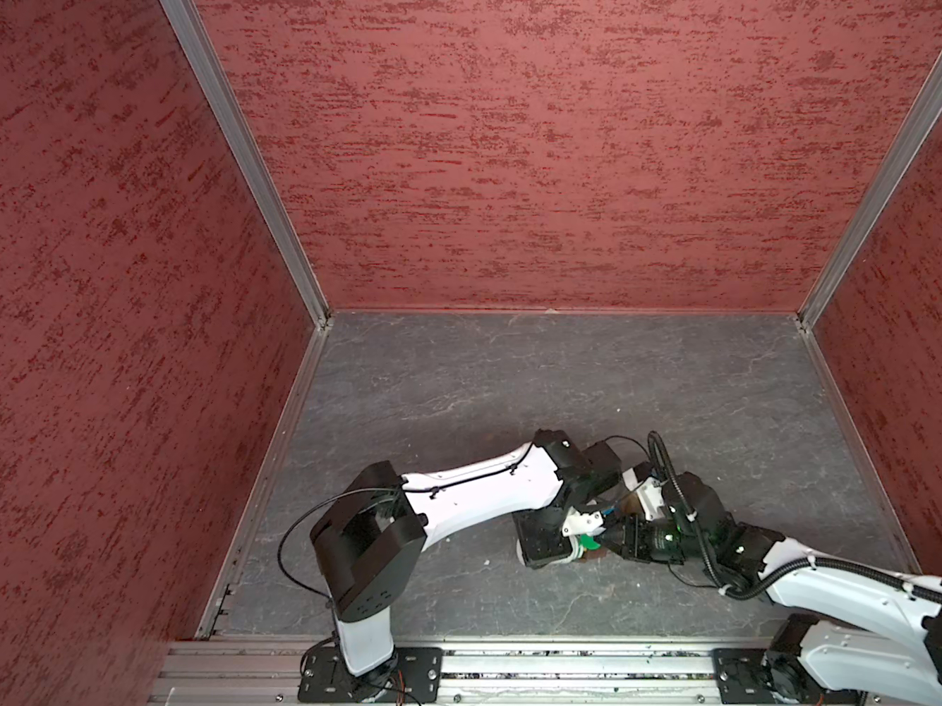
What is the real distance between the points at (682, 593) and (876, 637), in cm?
31.1
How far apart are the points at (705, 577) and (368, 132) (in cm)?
97.7
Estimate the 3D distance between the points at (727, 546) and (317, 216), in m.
0.985
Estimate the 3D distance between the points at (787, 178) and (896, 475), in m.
0.610
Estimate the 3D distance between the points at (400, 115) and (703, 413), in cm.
81.6
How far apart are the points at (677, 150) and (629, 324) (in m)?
0.417
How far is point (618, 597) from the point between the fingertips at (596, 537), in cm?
11.0
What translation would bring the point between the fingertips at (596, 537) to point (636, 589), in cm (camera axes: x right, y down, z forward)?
6.7, 9.5, 2.1
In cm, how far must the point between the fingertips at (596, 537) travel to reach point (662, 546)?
13.0
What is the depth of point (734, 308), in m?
1.271
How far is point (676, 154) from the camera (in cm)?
94.6
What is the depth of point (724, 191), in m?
1.008
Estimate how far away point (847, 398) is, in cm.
113.4
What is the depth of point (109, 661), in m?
0.671
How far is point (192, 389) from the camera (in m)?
0.825
